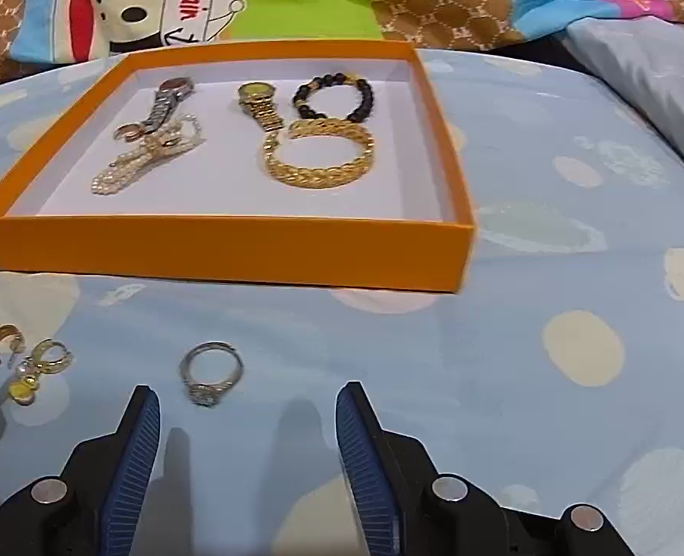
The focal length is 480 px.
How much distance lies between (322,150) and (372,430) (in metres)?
0.18

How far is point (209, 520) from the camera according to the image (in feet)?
0.39

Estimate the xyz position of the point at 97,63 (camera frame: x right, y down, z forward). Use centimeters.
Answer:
(-21.3, -19.9, 36.3)

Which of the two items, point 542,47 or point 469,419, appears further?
point 542,47

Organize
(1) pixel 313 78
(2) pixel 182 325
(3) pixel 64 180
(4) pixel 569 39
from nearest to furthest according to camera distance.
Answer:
(2) pixel 182 325 < (3) pixel 64 180 < (1) pixel 313 78 < (4) pixel 569 39

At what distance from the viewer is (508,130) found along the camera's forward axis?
0.898ft

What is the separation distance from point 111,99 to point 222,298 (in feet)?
0.65

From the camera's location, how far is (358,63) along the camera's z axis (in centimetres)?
31.0

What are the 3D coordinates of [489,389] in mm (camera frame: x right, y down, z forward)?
(50, 36, 151)

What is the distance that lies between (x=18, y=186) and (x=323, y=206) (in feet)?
0.49

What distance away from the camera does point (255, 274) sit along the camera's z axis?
0.577 feet

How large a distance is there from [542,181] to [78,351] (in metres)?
0.23

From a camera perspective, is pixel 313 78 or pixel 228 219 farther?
pixel 313 78

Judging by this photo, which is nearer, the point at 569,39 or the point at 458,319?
the point at 458,319

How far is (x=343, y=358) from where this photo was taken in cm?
15.8

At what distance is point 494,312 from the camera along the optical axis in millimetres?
174

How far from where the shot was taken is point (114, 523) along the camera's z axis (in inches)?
2.65

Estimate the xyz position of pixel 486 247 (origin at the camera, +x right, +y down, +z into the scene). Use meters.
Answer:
(0.062, -0.013, 0.198)

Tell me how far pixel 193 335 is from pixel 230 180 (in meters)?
0.10

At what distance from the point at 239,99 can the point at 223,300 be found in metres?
0.18

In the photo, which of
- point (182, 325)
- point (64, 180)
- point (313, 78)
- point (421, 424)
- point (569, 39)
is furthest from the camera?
point (569, 39)

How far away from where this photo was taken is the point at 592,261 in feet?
0.64

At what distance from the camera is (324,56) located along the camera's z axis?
308 millimetres
